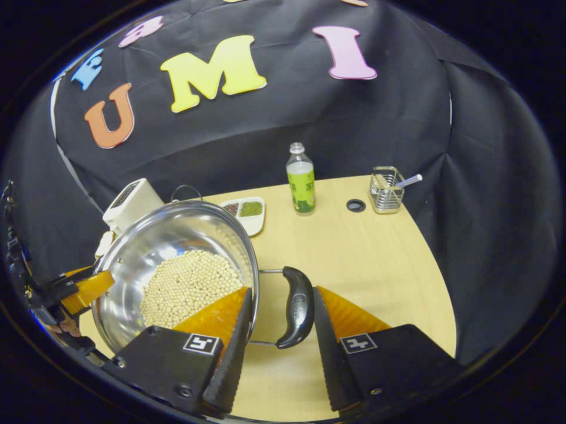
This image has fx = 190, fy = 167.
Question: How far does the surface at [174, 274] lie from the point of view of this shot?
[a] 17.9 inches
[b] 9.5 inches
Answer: b

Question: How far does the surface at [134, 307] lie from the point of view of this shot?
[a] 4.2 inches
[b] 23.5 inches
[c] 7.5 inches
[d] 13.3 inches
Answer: c

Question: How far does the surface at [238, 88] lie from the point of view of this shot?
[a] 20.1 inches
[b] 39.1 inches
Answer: a

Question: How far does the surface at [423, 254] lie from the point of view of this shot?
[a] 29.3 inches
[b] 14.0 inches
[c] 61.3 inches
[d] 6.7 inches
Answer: b

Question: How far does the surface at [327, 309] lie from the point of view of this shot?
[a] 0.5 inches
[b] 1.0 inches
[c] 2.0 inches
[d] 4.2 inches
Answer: d

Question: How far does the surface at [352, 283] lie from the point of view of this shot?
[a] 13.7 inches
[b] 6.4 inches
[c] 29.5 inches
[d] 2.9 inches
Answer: a

